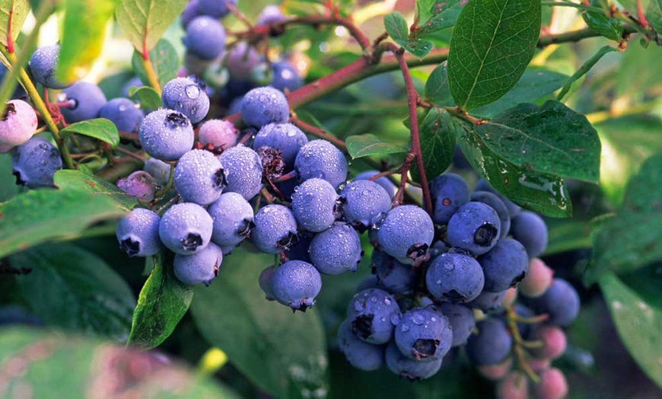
[request] Can you tell whether the blueberry at (423, 334) is broader than 1.5 inches? (Y/N)
[reply] N
[request] Can you tell whether the oval leaf at (545, 141) is broader than 1.3 inches? (Y/N)
[reply] N
[request] Measure the straight-line distance from the blueberry at (423, 334) to the oval leaf at (545, 141). Give it in inches. No need to be exact.
[reply] 2 inches
[request] Depth estimate for the blueberry at (423, 334), please. Give it in inches. No need to be exact.
[reply] 10 inches
